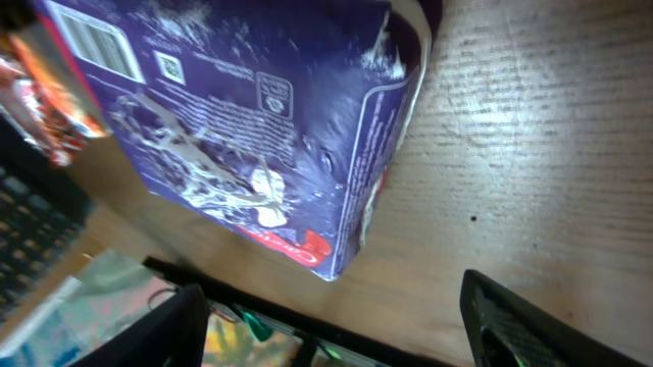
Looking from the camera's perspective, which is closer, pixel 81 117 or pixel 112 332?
pixel 81 117

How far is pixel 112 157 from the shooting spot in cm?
34.2

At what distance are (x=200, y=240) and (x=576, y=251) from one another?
1.268 ft

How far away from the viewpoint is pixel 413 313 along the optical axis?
0.913 ft

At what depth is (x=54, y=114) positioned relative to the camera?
0.736ft

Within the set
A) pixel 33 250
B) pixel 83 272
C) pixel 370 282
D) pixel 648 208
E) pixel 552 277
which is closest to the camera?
pixel 648 208

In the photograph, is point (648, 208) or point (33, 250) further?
point (33, 250)

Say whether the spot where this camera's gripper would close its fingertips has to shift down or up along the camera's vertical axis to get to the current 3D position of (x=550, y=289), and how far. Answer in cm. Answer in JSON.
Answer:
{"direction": "down", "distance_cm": 2.2}

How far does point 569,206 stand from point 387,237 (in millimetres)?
102

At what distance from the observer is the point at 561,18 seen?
9.0 centimetres

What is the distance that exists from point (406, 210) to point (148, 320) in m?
0.140

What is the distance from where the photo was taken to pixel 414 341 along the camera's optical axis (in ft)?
1.059

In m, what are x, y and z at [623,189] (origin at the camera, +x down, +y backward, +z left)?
(0.002, -0.116, -0.106)

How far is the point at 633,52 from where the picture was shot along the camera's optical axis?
88mm

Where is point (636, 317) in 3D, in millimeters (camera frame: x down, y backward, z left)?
(66, -160, -153)

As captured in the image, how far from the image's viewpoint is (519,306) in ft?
0.230

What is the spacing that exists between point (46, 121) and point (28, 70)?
40 millimetres

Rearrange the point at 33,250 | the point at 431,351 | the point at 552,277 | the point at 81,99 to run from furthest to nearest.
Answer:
1. the point at 33,250
2. the point at 431,351
3. the point at 81,99
4. the point at 552,277

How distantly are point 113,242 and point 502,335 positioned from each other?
913 mm

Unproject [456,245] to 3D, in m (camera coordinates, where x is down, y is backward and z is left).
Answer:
(0.035, -0.184, -0.074)

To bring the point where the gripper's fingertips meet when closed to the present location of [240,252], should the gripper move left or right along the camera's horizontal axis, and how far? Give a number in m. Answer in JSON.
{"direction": "left", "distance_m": 0.095}

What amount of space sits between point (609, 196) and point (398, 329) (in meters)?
0.248

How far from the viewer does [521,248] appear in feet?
0.531

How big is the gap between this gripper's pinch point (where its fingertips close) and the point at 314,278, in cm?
24.1

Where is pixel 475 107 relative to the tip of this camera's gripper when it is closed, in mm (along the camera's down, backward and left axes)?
(-62, -25, -56)

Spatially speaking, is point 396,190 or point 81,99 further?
point 81,99

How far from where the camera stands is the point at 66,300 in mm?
965
